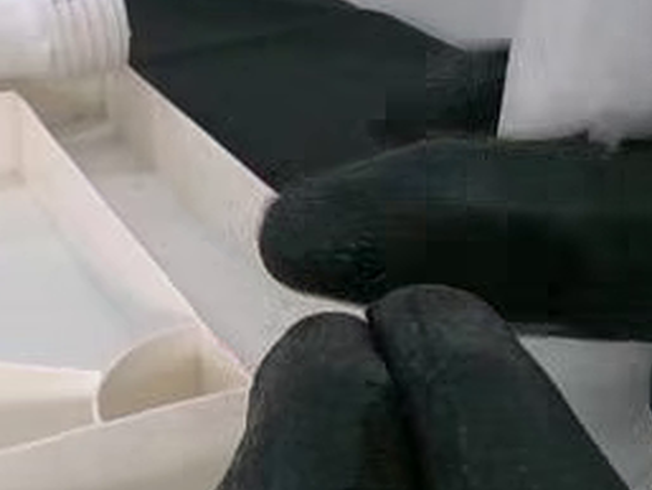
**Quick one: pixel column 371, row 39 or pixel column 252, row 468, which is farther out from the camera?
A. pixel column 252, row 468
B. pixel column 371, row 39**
B. pixel column 371, row 39

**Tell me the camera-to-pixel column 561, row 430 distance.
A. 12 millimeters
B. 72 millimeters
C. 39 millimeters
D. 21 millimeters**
B. 72 millimeters

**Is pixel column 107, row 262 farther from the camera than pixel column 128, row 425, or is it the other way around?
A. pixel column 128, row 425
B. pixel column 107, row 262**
B. pixel column 107, row 262

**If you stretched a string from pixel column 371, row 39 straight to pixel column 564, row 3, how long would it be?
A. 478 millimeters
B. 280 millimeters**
A. 478 millimeters

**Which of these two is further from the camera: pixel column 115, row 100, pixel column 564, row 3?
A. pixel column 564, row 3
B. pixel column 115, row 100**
B. pixel column 115, row 100

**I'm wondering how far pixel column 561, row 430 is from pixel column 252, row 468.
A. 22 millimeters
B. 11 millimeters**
A. 22 millimeters

